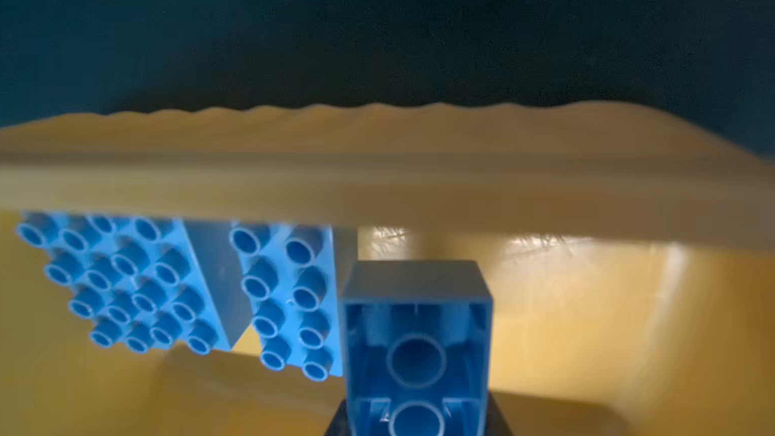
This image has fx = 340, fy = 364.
<question>If a scanner bar swept this photo starting at its right side, which would it pass over sooner, the light-blue plastic brick @ [151, 274] or the blue brick @ [296, 259]?</question>
<answer>the blue brick</answer>
<question>Would it be wrong to deny that the light-blue plastic brick @ [151, 274] is to the left of the blue brick @ [296, 259], from the camera's perspective?</question>
<answer>yes</answer>
